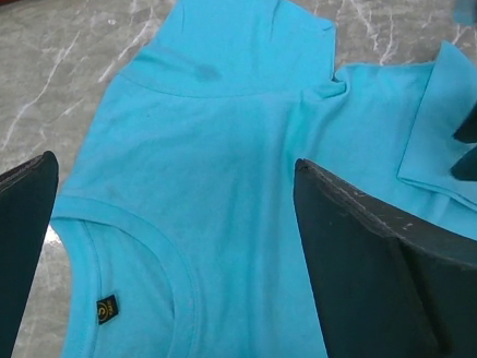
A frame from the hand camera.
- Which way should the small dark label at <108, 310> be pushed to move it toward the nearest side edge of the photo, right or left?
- Left.
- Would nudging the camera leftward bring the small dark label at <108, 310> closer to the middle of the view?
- Yes.
